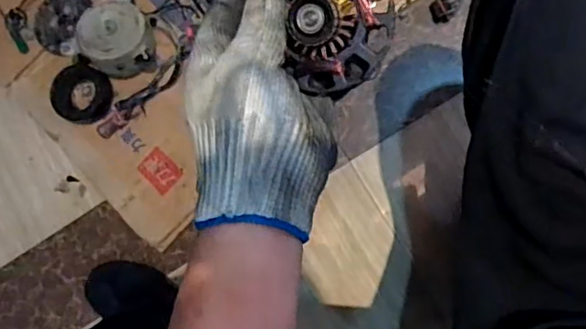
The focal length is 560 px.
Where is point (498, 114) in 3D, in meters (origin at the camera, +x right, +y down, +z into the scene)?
(0.157, -0.038, 0.417)

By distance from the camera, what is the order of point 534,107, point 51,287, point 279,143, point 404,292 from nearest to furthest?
1. point 279,143
2. point 534,107
3. point 404,292
4. point 51,287

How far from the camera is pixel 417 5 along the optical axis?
81.1 cm

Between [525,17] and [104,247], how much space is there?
707 mm

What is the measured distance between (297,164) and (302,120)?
0.022 m

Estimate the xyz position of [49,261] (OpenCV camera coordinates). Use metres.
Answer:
(-0.378, 0.150, 0.888)

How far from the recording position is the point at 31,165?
90.8 cm

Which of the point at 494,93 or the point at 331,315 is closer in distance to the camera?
the point at 494,93

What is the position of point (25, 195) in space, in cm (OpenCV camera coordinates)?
(-42.9, 4.9, 91.3)

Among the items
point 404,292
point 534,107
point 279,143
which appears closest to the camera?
point 279,143

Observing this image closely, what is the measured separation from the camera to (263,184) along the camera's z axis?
26.4 centimetres

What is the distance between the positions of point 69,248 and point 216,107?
0.704m

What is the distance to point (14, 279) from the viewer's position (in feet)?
2.915

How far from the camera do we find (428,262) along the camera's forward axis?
791 mm

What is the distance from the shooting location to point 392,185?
0.800m

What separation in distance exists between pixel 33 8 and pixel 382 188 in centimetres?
63.9

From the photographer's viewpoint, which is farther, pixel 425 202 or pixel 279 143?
pixel 425 202

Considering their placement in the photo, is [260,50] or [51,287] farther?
[51,287]

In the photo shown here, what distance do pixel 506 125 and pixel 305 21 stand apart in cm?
20.8

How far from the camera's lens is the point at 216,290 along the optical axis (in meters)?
0.271

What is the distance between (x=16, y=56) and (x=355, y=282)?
65.4 cm

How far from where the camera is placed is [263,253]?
27.6 cm

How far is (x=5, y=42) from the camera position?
36.79 inches
